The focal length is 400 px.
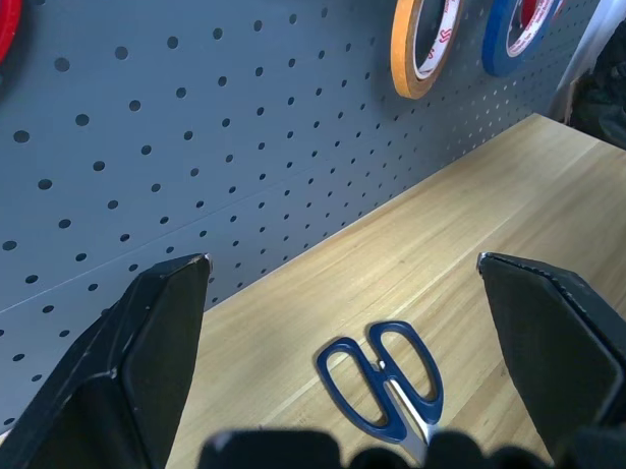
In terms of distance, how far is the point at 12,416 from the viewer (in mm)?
251

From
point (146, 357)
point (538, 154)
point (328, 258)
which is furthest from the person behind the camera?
point (538, 154)

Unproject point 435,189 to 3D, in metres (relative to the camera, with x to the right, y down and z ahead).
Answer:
(0.137, -0.050, 0.453)

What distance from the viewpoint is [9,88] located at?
15.6 cm

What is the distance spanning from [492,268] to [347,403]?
0.21 metres

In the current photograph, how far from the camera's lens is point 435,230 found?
406 mm

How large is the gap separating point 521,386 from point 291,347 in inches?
9.36

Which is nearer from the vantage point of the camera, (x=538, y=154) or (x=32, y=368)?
(x=32, y=368)

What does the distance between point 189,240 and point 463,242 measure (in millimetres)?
263

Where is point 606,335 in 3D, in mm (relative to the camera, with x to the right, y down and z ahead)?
(48, 16, 65)

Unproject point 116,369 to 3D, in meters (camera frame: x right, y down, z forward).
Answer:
(-0.030, 0.021, 0.061)

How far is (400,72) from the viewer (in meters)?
0.26

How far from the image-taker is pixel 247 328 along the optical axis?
318mm

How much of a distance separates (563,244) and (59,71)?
438 millimetres

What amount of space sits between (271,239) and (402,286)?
0.401 feet

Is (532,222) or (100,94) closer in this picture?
(100,94)

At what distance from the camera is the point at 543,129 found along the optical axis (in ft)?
1.87

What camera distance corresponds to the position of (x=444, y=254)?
1.256 ft

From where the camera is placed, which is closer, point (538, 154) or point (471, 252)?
point (471, 252)

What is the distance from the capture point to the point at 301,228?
0.35m

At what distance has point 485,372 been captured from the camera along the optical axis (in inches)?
12.02

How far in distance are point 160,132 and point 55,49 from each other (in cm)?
6.1

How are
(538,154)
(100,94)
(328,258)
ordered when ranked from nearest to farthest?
(100,94)
(328,258)
(538,154)
